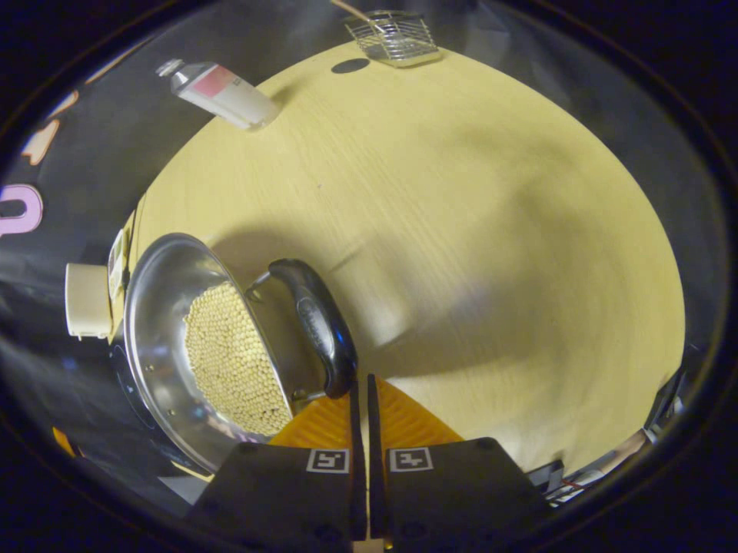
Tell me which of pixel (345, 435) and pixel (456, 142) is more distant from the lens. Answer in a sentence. The more distant is pixel (456, 142).
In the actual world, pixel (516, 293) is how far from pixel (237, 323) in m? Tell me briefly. Around 0.239 meters, point to point.
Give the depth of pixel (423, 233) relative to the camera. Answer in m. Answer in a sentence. Its depth is about 0.166 meters.
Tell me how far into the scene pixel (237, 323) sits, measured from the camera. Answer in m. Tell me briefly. Roughly 0.209 meters.
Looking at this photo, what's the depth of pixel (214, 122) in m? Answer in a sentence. Its depth is about 0.288 meters.
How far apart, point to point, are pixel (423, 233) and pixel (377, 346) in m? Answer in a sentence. My estimate is 0.097 meters.
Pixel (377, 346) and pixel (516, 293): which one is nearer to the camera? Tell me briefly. Pixel (516, 293), it seems.
